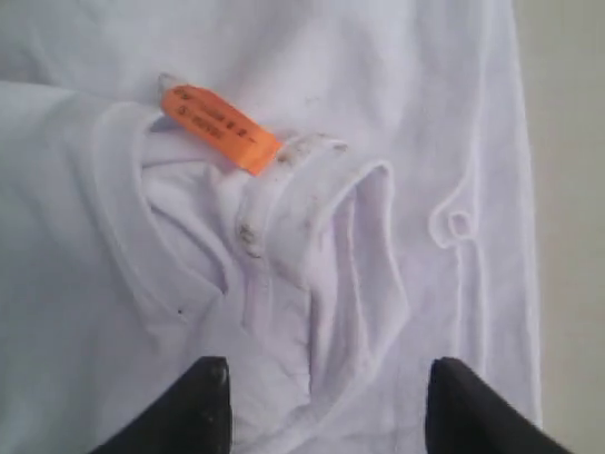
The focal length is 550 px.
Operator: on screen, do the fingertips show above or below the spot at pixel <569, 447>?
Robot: Above
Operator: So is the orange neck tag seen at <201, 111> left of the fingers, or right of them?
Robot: Left
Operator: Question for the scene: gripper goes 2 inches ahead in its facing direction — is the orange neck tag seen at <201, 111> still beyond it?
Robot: Yep
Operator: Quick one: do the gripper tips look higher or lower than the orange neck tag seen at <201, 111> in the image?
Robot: Lower
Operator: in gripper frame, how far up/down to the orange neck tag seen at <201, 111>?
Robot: 1.9 inches up
